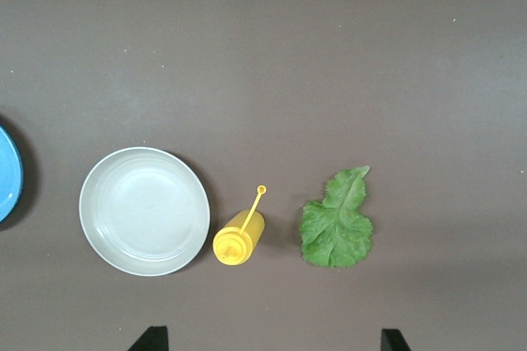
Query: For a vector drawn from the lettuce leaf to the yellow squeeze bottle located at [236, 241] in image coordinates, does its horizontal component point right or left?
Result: left
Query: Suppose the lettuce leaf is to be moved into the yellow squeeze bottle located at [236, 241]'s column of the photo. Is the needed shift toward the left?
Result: yes
